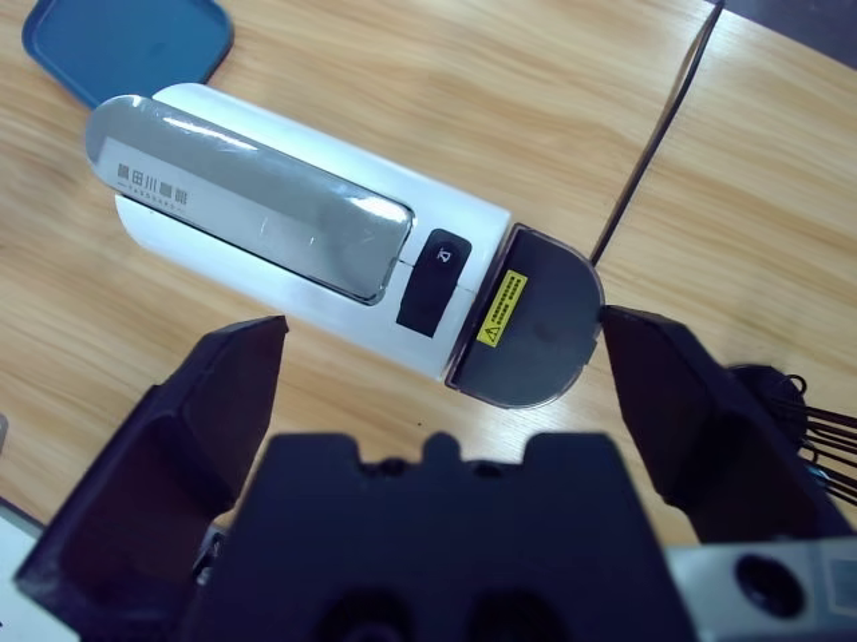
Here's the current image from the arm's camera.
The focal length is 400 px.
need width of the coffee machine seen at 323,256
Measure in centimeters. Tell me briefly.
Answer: About 9.2 cm, judging by the image.
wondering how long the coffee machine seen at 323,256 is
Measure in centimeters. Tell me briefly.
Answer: Estimated 28.3 cm.
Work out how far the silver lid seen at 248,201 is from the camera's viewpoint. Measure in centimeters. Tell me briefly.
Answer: Roughly 18.8 cm.
